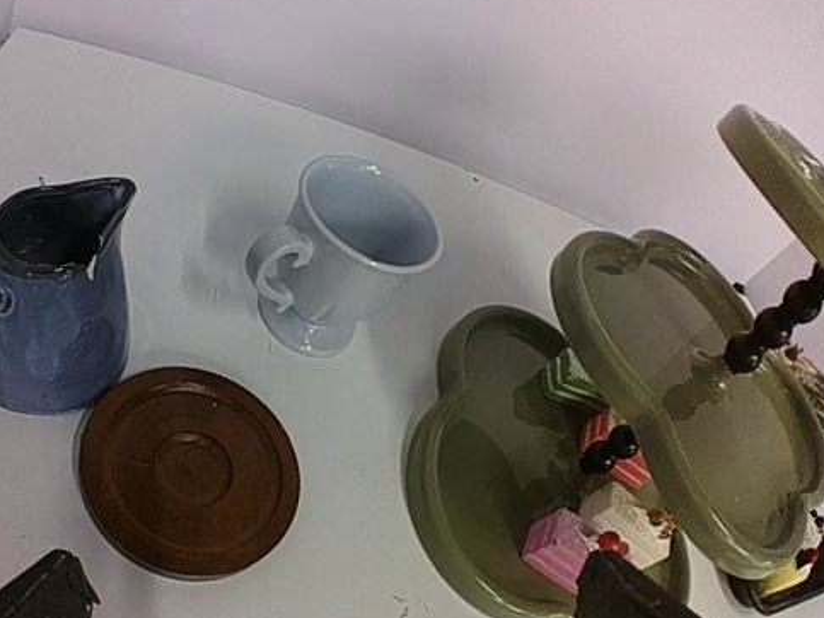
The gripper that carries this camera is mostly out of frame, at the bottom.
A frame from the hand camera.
[request] Sideways, where's the blue mug @ x=48, y=311 compared to the fingertips in inches?
[reply] 4.7 left
[request] On which side, left or right, of the fingers is the brown saucer @ x=186, y=472?
[reply] left
[request] Moving forward 8in along where it's aimed, does the hand stay short of the blue mug @ x=48, y=311? True or false?
[reply] false
[request] Would the brown saucer @ x=186, y=472 remain out ahead of the end effector after it moves 10in forward? True or false?
[reply] false
